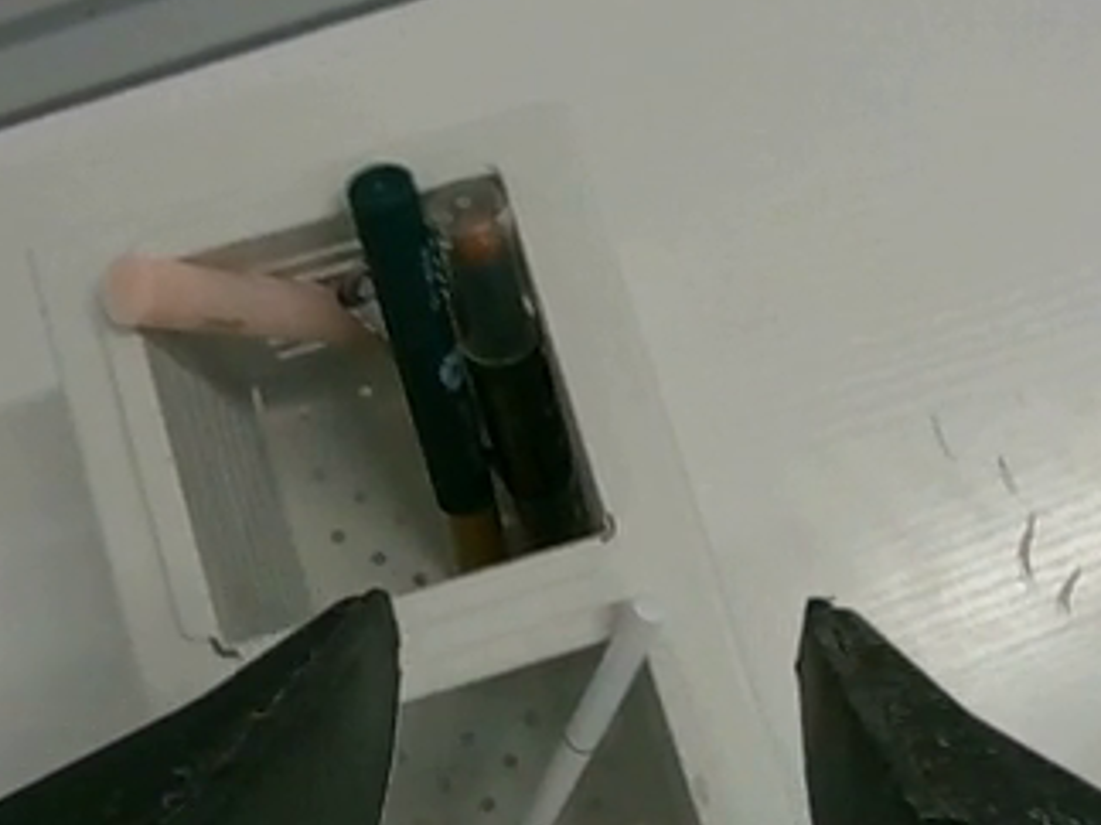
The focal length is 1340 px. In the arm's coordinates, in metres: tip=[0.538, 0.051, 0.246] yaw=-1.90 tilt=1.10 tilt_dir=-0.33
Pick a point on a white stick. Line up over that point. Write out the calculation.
White stick: pixel (639, 618)
Where the gripper would land: (618, 679)
Gap right in the image ≈ 0.004 m
Gap up in the image ≈ 0.011 m
Image right, in the arm's axes = (cos(yaw), sin(yaw)) = (cos(-1.90), sin(-1.90)) = (-0.323, -0.946)
Image up, in the arm's axes = (-sin(yaw), cos(yaw)) = (0.946, -0.323)
Move = gap right * image right + gap up * image up = 0.004 * (-0.323, -0.946) + 0.011 * (0.946, -0.323) = (0.009, -0.007) m
Target = tip + move = (0.538, 0.051) + (0.009, -0.007) = (0.547, 0.044) m
Length of the move = sqrt(0.009^2 + (-0.007)^2) = 0.011 m
Lined up before moving (within 0.02 m)? 0.011 < 0.02, so yes
